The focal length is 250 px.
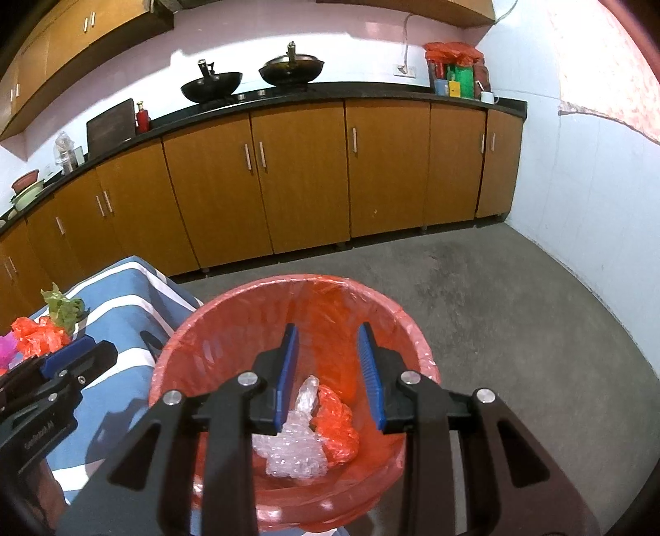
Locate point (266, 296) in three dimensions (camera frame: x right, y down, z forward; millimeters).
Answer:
(-80, 34, 319)

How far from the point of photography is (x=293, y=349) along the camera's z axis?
0.336 feet

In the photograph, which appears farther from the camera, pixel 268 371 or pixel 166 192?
pixel 166 192

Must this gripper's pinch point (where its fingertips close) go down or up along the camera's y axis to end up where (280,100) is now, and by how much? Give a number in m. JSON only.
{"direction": "up", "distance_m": 0.673}

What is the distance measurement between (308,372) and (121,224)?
1.117m

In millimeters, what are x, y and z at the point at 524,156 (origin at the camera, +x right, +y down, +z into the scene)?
(1197, -690, 1094)

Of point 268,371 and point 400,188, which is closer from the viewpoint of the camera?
point 268,371

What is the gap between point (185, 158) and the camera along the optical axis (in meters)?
0.828

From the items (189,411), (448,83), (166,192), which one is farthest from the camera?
(448,83)

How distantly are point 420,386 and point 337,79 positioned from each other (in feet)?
5.383

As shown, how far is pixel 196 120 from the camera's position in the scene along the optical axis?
0.746 m

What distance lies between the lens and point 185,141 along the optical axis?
788mm

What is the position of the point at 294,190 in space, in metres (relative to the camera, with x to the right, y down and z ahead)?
(-0.145, -0.331, 1.027)

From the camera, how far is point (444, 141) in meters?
1.016

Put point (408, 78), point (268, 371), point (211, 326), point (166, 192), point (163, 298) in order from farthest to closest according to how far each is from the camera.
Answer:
point (408, 78), point (166, 192), point (163, 298), point (211, 326), point (268, 371)

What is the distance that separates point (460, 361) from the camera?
0.700 metres

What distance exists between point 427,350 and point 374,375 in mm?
152

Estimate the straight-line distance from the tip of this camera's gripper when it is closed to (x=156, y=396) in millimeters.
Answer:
192

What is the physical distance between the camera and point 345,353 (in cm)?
33.7

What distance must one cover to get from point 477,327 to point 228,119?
1214 millimetres

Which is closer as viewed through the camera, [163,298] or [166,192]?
[163,298]

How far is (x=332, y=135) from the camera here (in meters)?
0.925

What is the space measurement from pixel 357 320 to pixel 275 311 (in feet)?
0.358

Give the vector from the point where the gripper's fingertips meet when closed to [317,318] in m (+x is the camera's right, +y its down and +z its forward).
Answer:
(-0.016, 0.028, 0.202)

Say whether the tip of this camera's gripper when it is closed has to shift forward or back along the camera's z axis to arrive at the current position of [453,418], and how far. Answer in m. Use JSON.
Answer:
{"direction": "back", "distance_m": 0.068}

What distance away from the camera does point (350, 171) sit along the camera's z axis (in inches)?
40.58

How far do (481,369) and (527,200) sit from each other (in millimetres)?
1179
